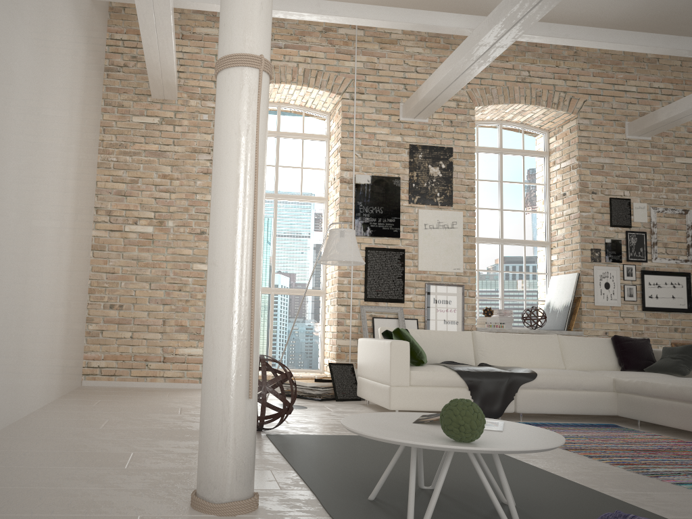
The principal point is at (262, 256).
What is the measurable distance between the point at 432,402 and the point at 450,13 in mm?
4222

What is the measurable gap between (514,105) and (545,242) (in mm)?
1984

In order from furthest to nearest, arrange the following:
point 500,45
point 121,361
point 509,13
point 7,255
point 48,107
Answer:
point 121,361 > point 500,45 > point 509,13 > point 48,107 > point 7,255

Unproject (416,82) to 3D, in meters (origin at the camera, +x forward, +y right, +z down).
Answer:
(7.85, 2.00, -2.26)

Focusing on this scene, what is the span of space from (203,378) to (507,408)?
379cm

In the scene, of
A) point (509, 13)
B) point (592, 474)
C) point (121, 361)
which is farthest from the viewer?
point (121, 361)

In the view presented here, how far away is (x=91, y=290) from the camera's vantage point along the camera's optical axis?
7075 millimetres

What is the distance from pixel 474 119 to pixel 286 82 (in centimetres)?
252

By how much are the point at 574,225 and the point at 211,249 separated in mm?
6993

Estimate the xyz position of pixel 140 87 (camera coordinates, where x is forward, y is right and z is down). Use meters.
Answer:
(7.42, -1.51, -2.08)

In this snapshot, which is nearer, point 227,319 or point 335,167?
point 227,319

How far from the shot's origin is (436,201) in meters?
7.69

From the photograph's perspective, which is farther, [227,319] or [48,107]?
[48,107]

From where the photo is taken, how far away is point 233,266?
8.20ft

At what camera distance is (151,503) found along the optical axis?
250 centimetres

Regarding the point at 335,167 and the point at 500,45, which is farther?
the point at 335,167

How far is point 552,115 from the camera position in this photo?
8.25 m

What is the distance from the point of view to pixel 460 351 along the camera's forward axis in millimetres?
6111

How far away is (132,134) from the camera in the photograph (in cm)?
734

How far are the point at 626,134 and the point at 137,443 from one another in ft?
25.2

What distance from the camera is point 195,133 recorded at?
744 centimetres

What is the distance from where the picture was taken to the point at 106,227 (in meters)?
7.18

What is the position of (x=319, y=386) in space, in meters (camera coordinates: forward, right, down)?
(6.39, 0.60, 1.38)
